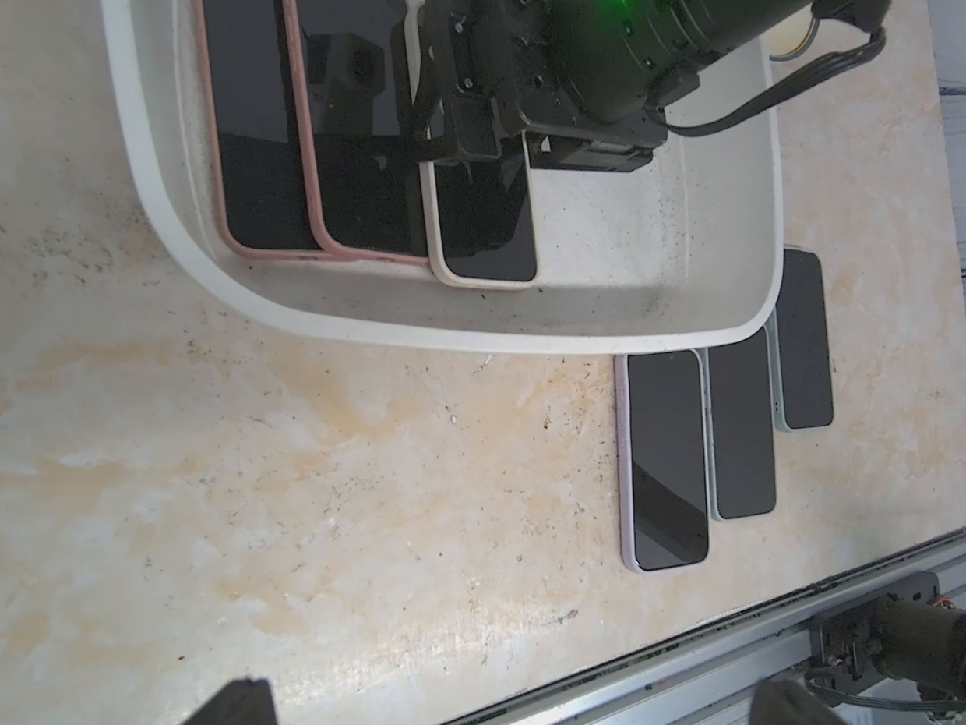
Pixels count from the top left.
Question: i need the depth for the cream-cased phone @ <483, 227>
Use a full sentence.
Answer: The depth of the cream-cased phone @ <483, 227> is 29.7 cm.

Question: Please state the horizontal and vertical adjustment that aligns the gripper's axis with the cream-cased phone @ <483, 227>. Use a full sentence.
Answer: Getting the TCP in line with the cream-cased phone @ <483, 227> takes 0.4 cm to the left and 3.0 cm up.

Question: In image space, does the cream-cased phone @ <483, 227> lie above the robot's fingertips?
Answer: Yes.

